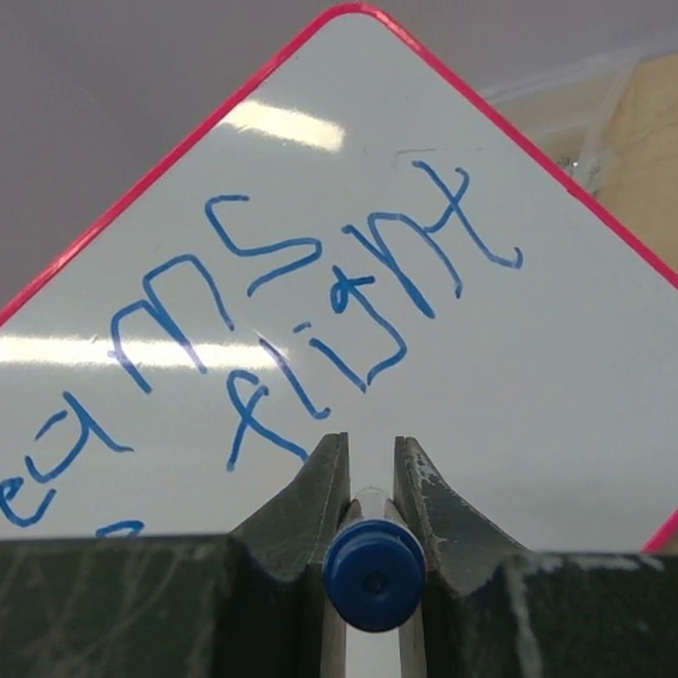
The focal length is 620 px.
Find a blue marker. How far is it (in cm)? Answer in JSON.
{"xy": [373, 568], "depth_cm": 7.7}
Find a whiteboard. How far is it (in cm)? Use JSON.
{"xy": [356, 274], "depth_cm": 28.9}
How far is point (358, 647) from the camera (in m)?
0.274
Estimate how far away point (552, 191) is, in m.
0.297
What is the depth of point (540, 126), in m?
0.565
